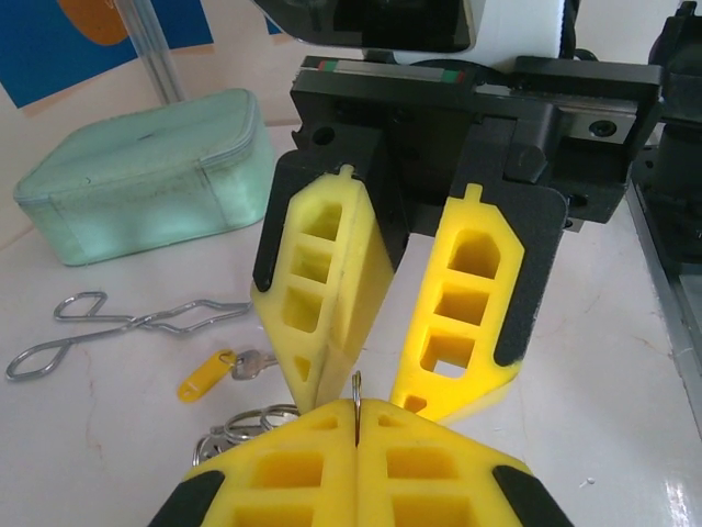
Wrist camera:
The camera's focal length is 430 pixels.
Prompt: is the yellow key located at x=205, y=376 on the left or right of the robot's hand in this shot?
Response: left

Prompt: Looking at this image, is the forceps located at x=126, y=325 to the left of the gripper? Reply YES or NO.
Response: YES

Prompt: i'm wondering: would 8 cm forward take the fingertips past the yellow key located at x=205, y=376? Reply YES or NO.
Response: NO

